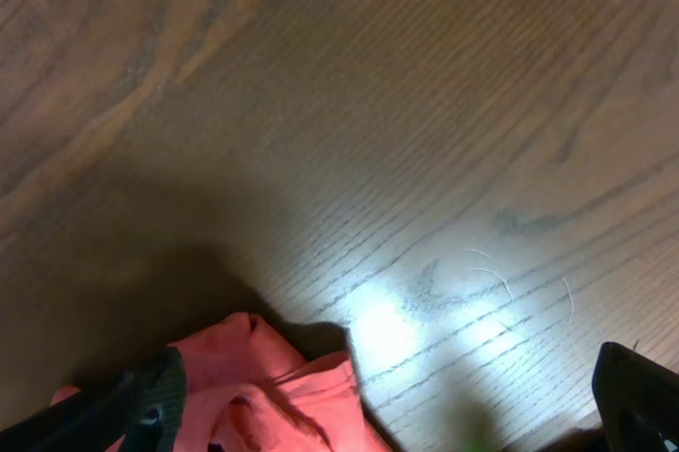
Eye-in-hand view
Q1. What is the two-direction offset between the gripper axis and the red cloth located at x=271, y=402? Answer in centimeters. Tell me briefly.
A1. Move 7cm left and 14cm down.

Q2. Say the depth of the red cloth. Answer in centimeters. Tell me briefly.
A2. Its depth is about 26cm.

